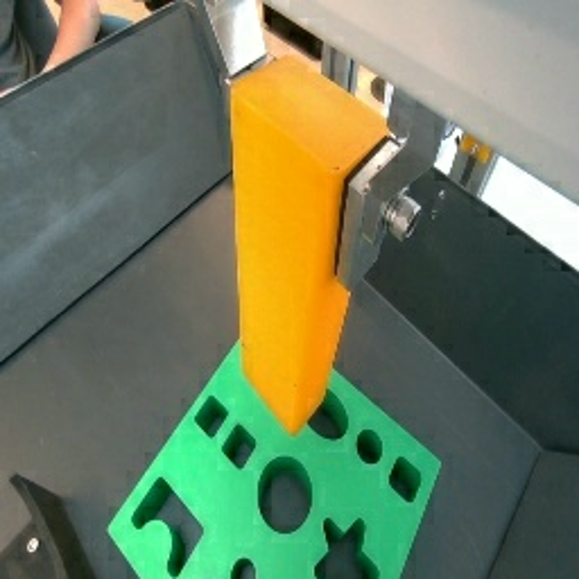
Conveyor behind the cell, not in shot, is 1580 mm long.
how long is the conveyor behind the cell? 1580 mm
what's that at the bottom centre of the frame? It's a green board with variously shaped cutouts.
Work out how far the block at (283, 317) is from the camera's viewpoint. 0.164 m
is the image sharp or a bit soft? A bit soft and low-res
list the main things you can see Orange block, metal gripper jaws, green board with cutouts, dark grey panels, part of a person
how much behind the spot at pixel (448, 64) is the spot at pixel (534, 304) 0.284 m
